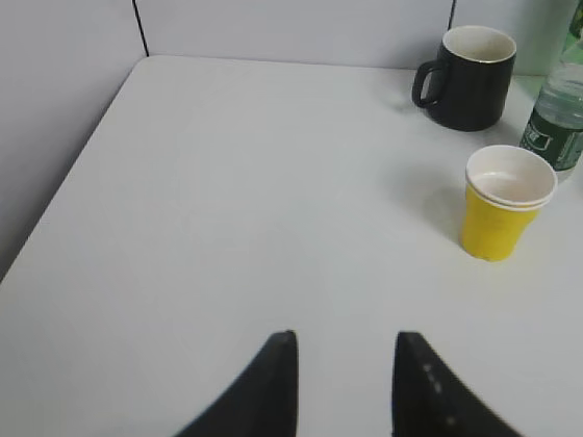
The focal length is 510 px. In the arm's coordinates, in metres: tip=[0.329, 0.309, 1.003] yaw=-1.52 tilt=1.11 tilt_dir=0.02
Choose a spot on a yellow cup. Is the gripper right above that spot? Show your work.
Yellow cup: pixel (512, 182)
Going straight down, the gripper lands: below the picture
Error right in the picture ~ 0.158 m
Error up in the picture ~ 0.274 m
Picture right, in the arm's axes = (cos(yaw), sin(yaw)) = (cos(-1.52), sin(-1.52)) = (0.051, -0.999)
Picture up, in the arm's axes = (-sin(yaw), cos(yaw)) = (0.999, 0.051)
Move = error right * picture right + error up * picture up = 0.158 * (0.051, -0.999) + 0.274 * (0.999, 0.051) = (0.282, -0.144) m
Target = tip + move = (0.329, 0.309) + (0.282, -0.144) = (0.611, 0.165) m
Distance to move = sqrt(0.282**2 + (-0.144)**2) = 0.317 m
Lined up (within 0.02 m)? 0.317 >= 0.02, so no
